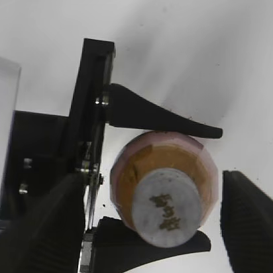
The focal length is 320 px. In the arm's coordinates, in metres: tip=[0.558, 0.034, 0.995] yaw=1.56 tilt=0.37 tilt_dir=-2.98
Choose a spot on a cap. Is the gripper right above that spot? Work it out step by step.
Cap: at (165, 208)
Where the gripper would land: (154, 193)
Gap right in the picture ≈ 0.004 m
Gap up in the picture ≈ -0.006 m
Picture right, in the arm's axes = (cos(yaw), sin(yaw)) = (cos(1.56), sin(1.56)) = (0.011, 1.000)
Picture up, in the arm's axes = (-sin(yaw), cos(yaw)) = (-1.000, 0.011)
Move = gap right × picture right + gap up × picture up = 0.004 × (0.011, 1.000) + (-0.006) × (-1.000, 0.011) = (0.006, 0.004) m
New position = tip + move = (0.558, 0.034) + (0.006, 0.004) = (0.564, 0.038) m
Distance to move = √(0.006² + 0.004²) = 0.007 m
Lined up (within 0.02 m)? 0.007 < 0.02, so yes
